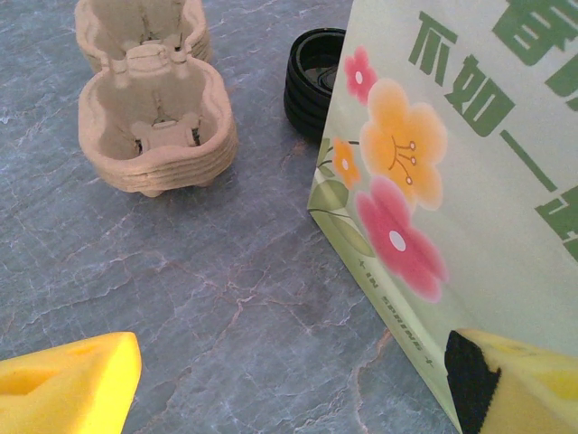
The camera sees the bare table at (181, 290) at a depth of 26 centimetres.
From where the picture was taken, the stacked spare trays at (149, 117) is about 29 centimetres away.
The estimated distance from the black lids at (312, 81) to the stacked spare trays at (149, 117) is 14 centimetres.
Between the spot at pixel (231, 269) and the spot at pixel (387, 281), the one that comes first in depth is the spot at pixel (387, 281).
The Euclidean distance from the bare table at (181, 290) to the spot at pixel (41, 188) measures 15 centimetres.
